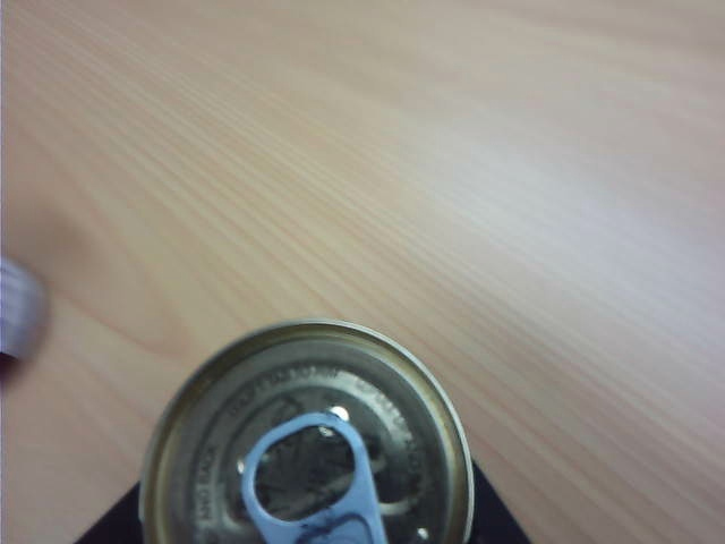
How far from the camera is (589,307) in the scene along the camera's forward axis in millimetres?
149

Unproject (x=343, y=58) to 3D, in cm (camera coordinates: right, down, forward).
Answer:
(-1.0, -8.7, 21.3)

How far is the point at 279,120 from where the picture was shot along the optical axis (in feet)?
0.677

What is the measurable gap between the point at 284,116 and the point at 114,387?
11.8 centimetres

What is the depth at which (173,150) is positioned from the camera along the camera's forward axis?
21.3cm

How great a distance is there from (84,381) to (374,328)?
0.336 feet

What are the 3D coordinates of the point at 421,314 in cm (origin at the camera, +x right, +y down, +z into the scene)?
(1.6, 1.4, 16.0)

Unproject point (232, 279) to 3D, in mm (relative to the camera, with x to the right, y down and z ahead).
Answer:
(-48, 3, 181)

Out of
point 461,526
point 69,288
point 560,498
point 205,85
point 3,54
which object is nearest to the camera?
point 461,526

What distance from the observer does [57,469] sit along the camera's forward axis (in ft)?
0.544

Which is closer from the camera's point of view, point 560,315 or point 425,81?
point 560,315

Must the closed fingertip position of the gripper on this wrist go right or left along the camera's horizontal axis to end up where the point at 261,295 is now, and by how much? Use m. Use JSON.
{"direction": "left", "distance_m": 0.028}

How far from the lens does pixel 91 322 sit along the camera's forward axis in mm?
187

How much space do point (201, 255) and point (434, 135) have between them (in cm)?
9.5

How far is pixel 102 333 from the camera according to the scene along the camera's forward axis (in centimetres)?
18.4

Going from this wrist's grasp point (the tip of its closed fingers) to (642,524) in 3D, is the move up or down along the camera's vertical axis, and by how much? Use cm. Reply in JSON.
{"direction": "down", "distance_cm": 2.4}

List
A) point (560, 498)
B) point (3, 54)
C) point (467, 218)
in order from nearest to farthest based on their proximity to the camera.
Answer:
point (560, 498), point (467, 218), point (3, 54)

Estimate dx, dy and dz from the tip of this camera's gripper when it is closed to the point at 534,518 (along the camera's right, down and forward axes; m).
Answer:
(0.050, 0.025, 0.035)

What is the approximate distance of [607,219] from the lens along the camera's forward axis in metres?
0.159

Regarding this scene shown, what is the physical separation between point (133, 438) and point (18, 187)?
133 mm

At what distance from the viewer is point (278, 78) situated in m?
0.216

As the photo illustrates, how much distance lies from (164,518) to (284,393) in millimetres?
26

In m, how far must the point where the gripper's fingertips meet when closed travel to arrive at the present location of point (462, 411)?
0.060

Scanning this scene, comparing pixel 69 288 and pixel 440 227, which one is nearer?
pixel 440 227

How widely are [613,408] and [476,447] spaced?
3.7 cm

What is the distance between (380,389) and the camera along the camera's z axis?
0.092 meters

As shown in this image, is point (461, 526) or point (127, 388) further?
point (127, 388)
